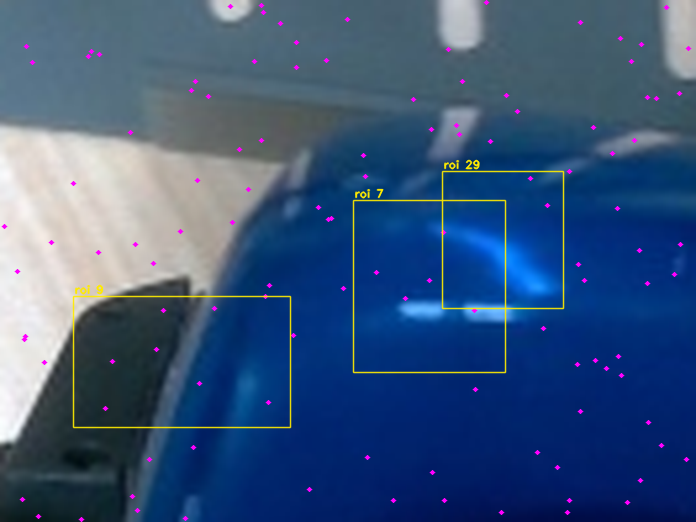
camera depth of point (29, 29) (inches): 7.7
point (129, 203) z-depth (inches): 7.7
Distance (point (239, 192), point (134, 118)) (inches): 0.9
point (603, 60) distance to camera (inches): 8.1
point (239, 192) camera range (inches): 7.8
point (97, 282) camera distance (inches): 7.7
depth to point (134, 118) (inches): 7.7
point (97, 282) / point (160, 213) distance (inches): 0.6
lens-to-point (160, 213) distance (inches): 7.8
